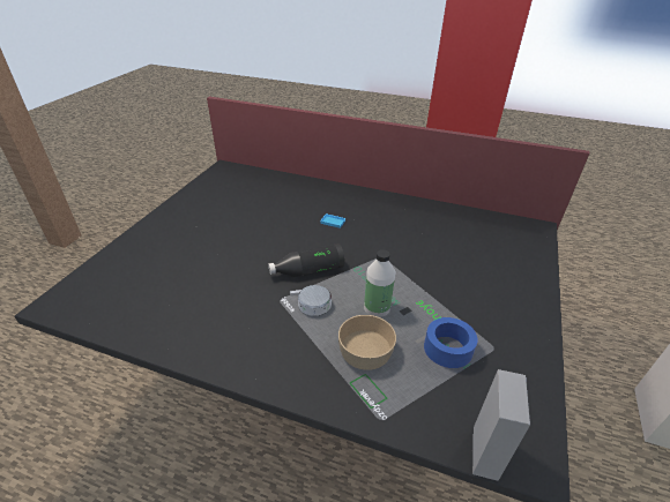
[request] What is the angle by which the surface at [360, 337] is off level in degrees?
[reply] 1 deg
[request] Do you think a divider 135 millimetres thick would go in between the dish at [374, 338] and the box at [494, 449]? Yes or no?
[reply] yes
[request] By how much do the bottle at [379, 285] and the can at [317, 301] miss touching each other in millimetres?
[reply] 83 millimetres
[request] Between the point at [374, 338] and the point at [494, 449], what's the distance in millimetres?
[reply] 373 millimetres
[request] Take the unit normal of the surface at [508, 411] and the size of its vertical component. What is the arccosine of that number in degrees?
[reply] 0 deg
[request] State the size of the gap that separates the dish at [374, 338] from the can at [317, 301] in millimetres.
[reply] 85 millimetres
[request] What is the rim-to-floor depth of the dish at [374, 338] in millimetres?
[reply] 44 millimetres
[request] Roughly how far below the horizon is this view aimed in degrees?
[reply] 37 deg
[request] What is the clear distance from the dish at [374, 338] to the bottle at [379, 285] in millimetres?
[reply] 46 millimetres
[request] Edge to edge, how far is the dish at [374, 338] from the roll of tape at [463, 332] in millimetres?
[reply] 71 millimetres
